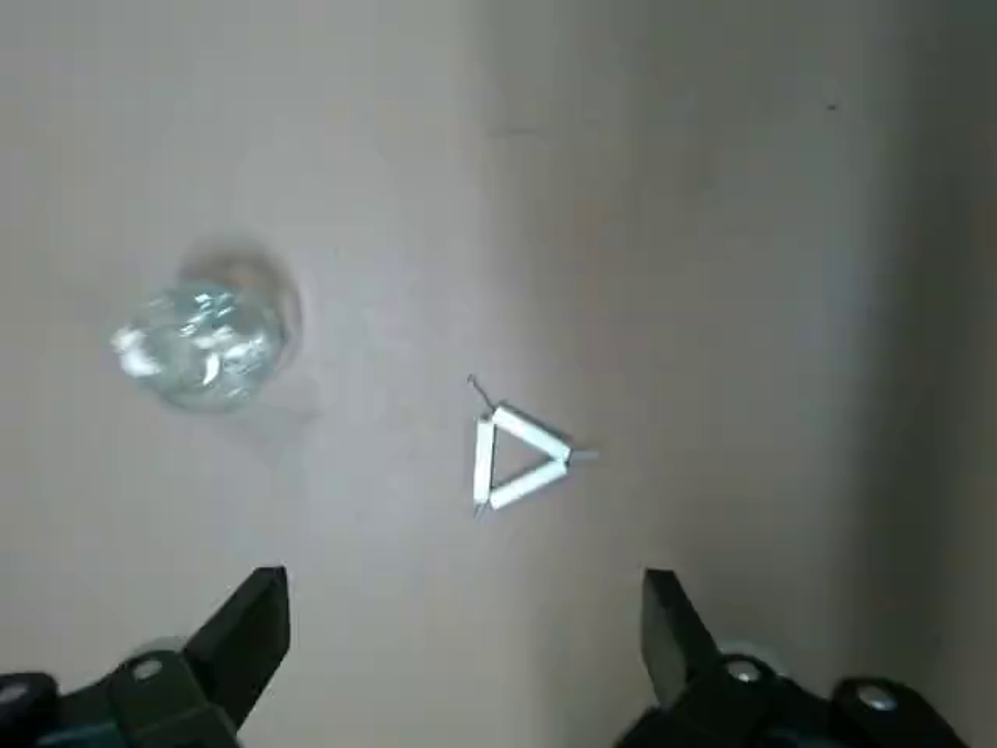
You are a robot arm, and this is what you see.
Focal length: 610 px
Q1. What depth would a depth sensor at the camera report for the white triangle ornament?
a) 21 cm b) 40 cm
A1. b

